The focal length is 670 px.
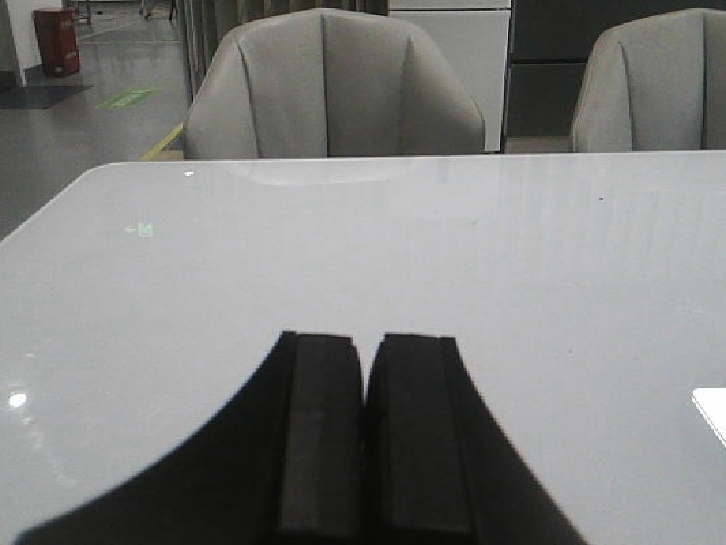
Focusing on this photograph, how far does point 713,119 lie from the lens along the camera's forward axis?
106.5 centimetres

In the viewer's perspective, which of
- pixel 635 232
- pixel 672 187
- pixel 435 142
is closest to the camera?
pixel 635 232

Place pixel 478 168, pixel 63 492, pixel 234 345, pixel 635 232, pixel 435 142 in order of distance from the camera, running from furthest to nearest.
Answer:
1. pixel 435 142
2. pixel 478 168
3. pixel 635 232
4. pixel 234 345
5. pixel 63 492

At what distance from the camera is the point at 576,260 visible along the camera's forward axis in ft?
1.951

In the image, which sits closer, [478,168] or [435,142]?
[478,168]

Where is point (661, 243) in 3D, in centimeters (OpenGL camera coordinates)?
(27.8, 2.8, -62.4)

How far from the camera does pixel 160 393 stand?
43.3 centimetres

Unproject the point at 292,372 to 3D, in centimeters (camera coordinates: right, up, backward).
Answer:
(-1.1, -1.6, -10.8)

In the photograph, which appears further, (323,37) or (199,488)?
(323,37)

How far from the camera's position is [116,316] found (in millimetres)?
523

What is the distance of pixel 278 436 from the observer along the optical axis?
0.091 m

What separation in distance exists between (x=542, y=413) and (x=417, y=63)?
82.6 centimetres

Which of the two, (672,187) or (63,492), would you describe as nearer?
(63,492)

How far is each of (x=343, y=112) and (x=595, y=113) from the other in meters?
0.418

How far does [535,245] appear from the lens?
624mm

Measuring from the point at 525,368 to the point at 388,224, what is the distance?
26.9cm

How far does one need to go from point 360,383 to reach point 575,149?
0.948 metres

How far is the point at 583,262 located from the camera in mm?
592

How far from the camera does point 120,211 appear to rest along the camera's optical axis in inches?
28.56

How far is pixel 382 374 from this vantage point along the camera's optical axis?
0.108m

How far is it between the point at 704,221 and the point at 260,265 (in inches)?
17.42

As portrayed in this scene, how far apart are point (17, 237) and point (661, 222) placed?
0.640 m

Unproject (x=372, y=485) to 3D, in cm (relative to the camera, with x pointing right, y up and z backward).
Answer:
(0.1, -2.7, -8.7)
